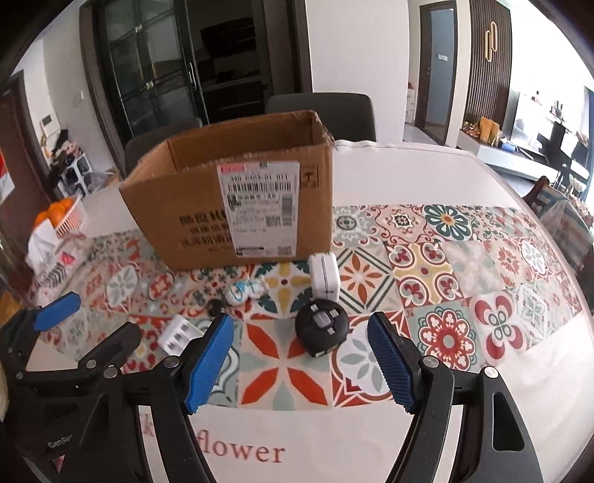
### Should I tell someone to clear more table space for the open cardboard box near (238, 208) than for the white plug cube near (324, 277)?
Yes

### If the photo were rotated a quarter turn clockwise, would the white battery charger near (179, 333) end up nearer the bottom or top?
Top

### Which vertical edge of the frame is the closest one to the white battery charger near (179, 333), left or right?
Left

